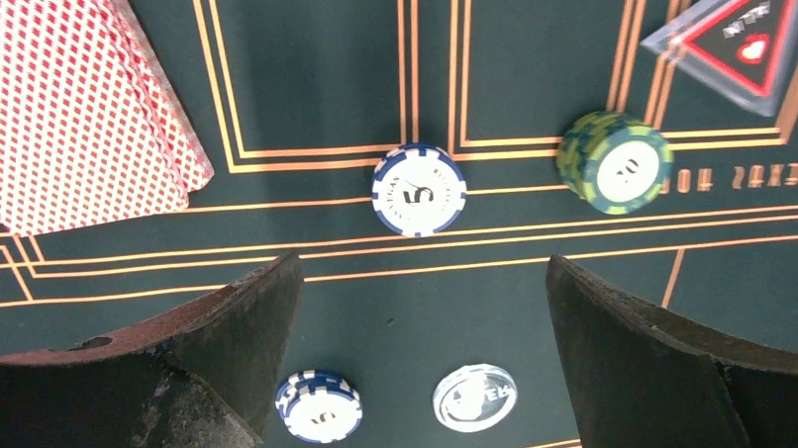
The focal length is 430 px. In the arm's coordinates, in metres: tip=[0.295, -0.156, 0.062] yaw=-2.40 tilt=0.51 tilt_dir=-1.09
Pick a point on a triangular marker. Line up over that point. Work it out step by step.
Triangular marker: at (727, 42)
Going straight down, the gripper lands at: (412, 223)
Gap right in the picture ≈ 0.129 m
Gap up in the picture ≈ 0.074 m
Picture right, in the arm's axes = (cos(yaw), sin(yaw)) = (cos(-2.40), sin(-2.40)) = (-0.737, -0.675)
Picture up, in the arm's axes = (-sin(yaw), cos(yaw)) = (0.675, -0.737)
Move = gap right × picture right + gap up × picture up = 0.129 × (-0.737, -0.675) + 0.074 × (0.675, -0.737) = (-0.045, -0.142) m
Target = tip + move = (0.295, -0.156) + (-0.045, -0.142) = (0.250, -0.298) m
Distance to move = √((-0.045)² + (-0.142)²) = 0.149 m
Lined up before the move (within 0.02 m)? 0.149 ≥ 0.02, so no
